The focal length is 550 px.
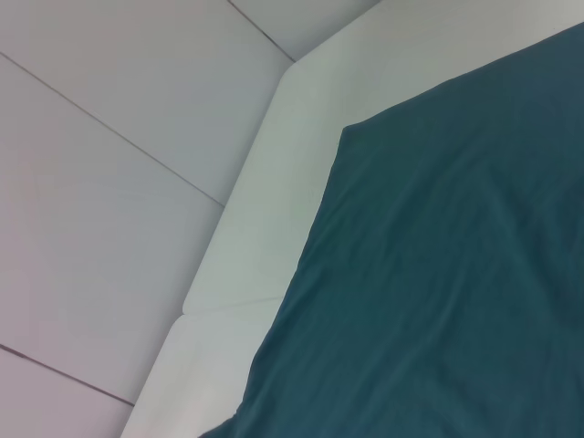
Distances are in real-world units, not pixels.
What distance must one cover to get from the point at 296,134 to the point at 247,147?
0.164 metres

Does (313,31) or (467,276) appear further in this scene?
(313,31)

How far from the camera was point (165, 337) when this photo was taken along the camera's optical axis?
3.019 ft

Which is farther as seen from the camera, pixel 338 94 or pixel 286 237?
pixel 338 94

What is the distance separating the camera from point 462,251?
0.501 meters

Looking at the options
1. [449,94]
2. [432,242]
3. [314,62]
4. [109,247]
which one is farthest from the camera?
[314,62]

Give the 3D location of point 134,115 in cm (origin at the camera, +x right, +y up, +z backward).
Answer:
(-27.8, 18.1, -95.0)

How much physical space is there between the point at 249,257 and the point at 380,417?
0.401 m

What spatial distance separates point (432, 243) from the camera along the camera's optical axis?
1.762 ft

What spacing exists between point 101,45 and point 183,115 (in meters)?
0.175

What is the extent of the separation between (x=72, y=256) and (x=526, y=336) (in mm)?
678

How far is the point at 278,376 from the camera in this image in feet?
1.989

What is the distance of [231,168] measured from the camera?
3.454ft

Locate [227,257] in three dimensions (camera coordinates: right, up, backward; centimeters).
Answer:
(-11.3, -5.9, -88.9)

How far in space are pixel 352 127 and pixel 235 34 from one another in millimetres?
433

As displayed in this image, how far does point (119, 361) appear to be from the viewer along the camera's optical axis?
2.864 feet

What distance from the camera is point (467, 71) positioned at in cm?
65.5

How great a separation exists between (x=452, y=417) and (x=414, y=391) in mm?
44

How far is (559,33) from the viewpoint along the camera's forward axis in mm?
566

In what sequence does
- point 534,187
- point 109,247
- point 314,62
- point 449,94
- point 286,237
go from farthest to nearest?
1. point 314,62
2. point 109,247
3. point 286,237
4. point 449,94
5. point 534,187

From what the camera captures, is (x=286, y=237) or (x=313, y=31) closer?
(x=286, y=237)

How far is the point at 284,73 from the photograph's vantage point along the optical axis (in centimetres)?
116.7

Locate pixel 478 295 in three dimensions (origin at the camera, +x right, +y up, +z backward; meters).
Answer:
(0.150, -0.061, -0.460)
